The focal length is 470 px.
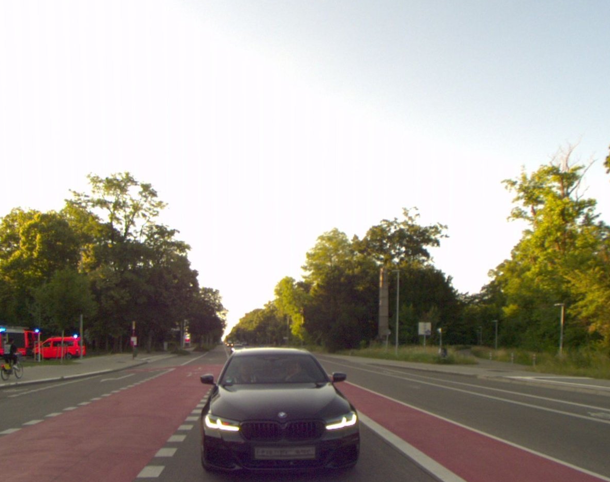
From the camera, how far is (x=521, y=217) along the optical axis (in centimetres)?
6229

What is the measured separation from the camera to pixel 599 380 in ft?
71.4

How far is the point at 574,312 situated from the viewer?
34061mm

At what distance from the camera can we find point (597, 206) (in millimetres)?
61435

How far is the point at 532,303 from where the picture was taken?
184 ft

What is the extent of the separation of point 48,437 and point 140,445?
2.05 m

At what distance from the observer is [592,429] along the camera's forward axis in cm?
950

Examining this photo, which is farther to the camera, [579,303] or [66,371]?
[579,303]

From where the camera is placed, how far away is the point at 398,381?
19963mm

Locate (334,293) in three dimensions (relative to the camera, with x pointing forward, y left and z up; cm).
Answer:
(6712, -376, -749)

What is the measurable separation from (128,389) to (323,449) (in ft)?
44.2

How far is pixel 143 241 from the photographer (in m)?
57.4

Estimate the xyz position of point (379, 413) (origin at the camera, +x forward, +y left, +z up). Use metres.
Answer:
(10.53, -1.69, -3.96)

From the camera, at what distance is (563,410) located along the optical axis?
1233cm

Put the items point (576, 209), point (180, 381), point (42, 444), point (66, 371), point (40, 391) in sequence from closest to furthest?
point (42, 444), point (40, 391), point (180, 381), point (66, 371), point (576, 209)

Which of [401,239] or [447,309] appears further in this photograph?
[401,239]

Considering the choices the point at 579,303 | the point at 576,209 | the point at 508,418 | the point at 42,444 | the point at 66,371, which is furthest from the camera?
the point at 576,209

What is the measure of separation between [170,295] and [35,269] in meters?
17.9

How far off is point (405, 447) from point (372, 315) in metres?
59.6

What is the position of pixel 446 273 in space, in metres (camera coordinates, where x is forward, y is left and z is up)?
(66.92, -18.55, -4.77)

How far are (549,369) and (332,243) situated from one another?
54388 millimetres

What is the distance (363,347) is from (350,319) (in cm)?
413

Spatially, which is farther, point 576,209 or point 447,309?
point 447,309
